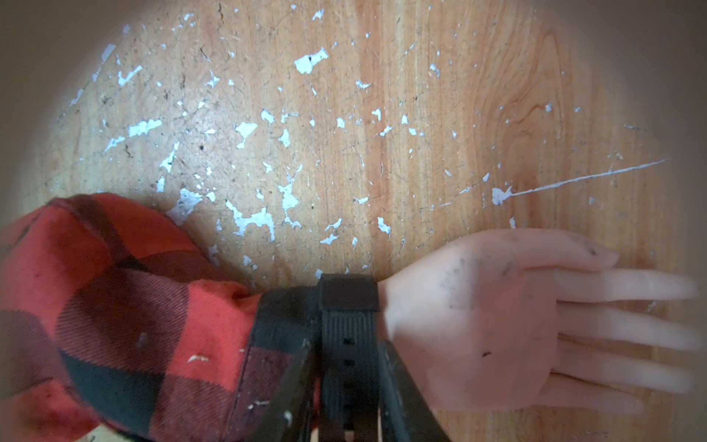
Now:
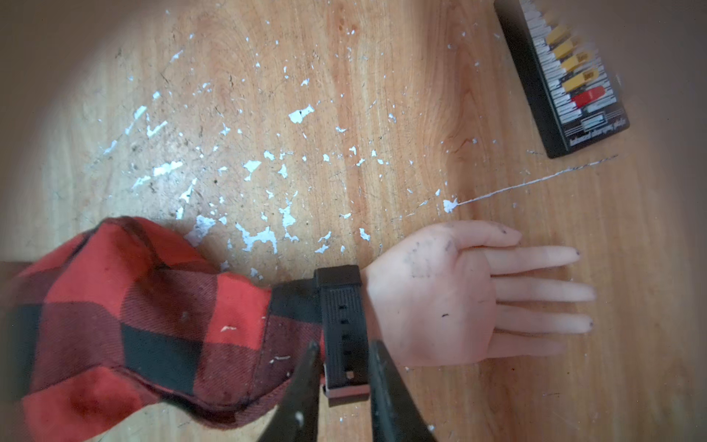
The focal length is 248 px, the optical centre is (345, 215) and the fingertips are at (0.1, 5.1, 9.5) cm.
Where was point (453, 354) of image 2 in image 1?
[490, 400]
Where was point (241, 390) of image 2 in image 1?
[211, 438]
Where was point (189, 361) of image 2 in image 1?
[143, 401]
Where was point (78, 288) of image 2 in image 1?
[12, 293]
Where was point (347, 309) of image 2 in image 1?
[355, 345]
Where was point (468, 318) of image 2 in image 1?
[518, 358]
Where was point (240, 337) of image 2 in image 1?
[212, 372]
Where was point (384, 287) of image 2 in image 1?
[409, 314]
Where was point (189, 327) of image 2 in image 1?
[148, 354]
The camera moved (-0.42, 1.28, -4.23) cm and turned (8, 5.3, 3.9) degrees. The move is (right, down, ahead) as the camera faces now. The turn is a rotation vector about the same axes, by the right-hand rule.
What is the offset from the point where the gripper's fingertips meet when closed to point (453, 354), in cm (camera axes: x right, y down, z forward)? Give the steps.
Match in image 1: (490, 400)
Lens distortion: small
Without the rotation = (490, 400) rotated by (-8, -5.3, -3.9) degrees = (490, 437)
Disparity in y = 437 - 354 = 83 px
Pixels from centre = 437 - 215 = 222 px
Depth = (focal length * move down - pixels from centre * move ahead) / disparity = (248 * 1.28 - 222 * (-4.23)) / 83 = (317.44 - (-939.06)) / 83 = 1256.5 / 83 = 15.1 cm
Right of the camera: about 6.6 cm
Down from the camera: about 7.8 cm
From the fingertips = (right, down, depth) - fingertips = (6.6, 7.8, 15.1) - (0.1, 5.1, 9.5) = (6.5, 2.7, 5.6) cm
Between the fingers? no
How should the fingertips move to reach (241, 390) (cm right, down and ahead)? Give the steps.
Match in image 1: (211, 438)
Lens distortion: small
Without the rotation = (211, 438) rotated by (-8, -5.3, -3.9) degrees = (175, 540)
Disparity in y = 540 - 390 = 150 px
Pixels from centre = 540 - 215 = 325 px
Depth = (focal length * move down - pixels from centre * move ahead) / disparity = (248 * 1.28 - 325 * (-4.23)) / 150 = (317.44 - (-1374.75)) / 150 = 1692.19 / 150 = 11.3 cm
Right of the camera: about -4.8 cm
Down from the camera: about 7.5 cm
From the fingertips = (right, down, depth) - fingertips = (-4.8, 7.5, 11.3) - (0.1, 5.1, 9.5) = (-4.9, 2.4, 1.8) cm
Between the fingers? no
